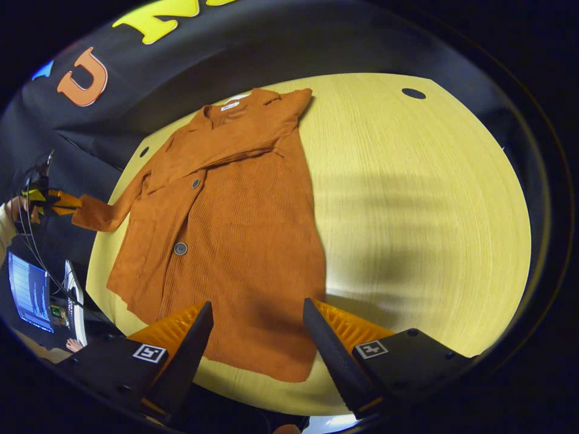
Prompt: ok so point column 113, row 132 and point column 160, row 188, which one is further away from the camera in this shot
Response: point column 113, row 132

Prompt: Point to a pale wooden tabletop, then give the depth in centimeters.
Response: column 414, row 199, 19.2 centimeters

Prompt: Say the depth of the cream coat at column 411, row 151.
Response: no cream coat in view

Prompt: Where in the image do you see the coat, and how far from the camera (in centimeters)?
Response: column 233, row 229, 24.3 centimeters

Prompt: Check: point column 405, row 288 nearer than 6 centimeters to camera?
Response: no

